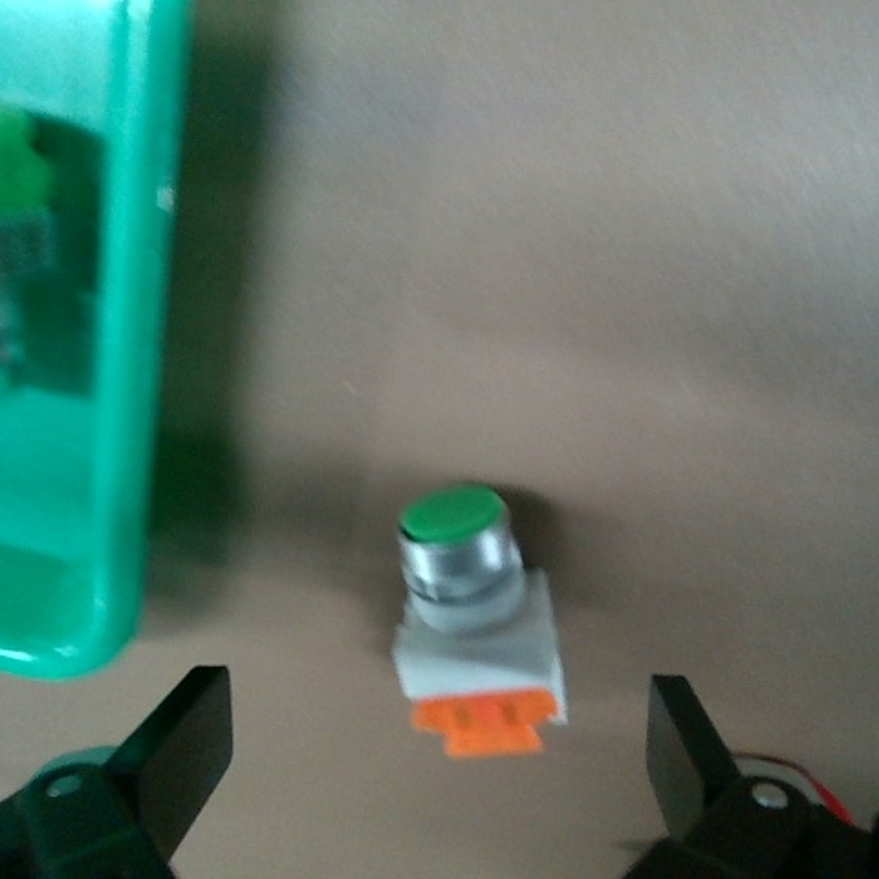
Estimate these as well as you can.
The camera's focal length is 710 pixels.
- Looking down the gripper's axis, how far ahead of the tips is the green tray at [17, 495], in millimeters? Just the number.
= 28
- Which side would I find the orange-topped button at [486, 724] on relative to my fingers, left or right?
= right
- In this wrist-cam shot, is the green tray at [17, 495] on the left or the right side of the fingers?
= left
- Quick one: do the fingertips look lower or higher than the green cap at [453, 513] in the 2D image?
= lower
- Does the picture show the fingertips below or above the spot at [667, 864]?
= above
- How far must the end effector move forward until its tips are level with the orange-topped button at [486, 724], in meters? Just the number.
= 0.009
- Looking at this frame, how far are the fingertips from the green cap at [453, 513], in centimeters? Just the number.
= 4.7
